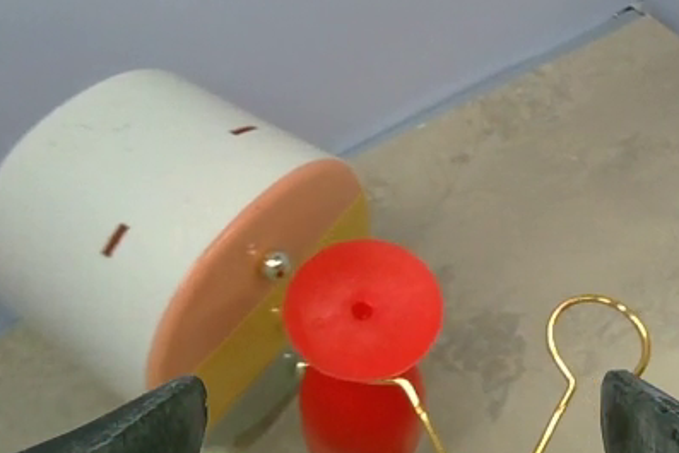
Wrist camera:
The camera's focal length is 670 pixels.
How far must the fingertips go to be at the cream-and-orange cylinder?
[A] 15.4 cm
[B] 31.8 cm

B

